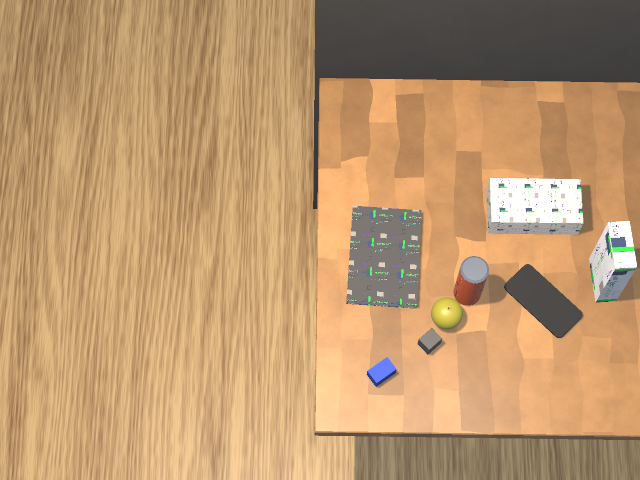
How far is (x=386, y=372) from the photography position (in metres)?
2.570

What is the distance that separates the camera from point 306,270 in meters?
3.401

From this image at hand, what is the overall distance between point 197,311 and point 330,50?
0.896m

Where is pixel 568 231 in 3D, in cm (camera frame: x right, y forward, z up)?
(48.3, 269.0, 1.7)

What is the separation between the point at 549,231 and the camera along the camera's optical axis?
8.828ft

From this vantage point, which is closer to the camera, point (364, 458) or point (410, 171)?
point (410, 171)

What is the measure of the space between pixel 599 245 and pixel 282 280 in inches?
39.85

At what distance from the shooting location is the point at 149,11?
366.9cm

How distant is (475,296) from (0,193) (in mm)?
1414

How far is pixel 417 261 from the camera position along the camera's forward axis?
2661 millimetres

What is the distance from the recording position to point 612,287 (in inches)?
101.47

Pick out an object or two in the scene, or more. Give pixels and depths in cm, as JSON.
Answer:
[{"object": "phone", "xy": [543, 301], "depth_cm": 264.5}]

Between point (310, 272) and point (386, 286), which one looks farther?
point (310, 272)

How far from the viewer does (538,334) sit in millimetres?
2629

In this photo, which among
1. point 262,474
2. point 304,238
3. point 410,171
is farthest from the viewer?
point 304,238

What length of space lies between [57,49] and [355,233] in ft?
4.271

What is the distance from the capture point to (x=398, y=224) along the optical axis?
8.824ft

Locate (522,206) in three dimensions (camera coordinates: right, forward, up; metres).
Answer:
(0.389, 2.662, 0.064)
